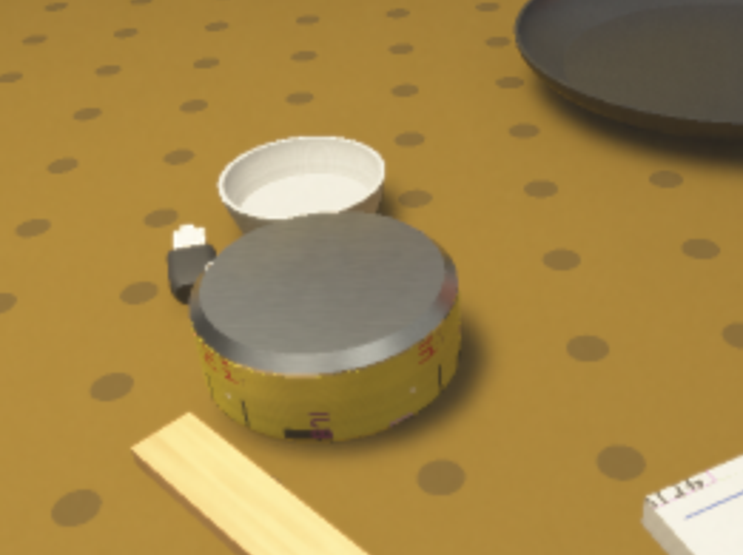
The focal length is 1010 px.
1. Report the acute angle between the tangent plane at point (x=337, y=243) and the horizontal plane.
0 degrees
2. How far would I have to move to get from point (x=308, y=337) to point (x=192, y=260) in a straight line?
97 millimetres
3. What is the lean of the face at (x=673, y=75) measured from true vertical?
90 degrees
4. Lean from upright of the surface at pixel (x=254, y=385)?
0 degrees
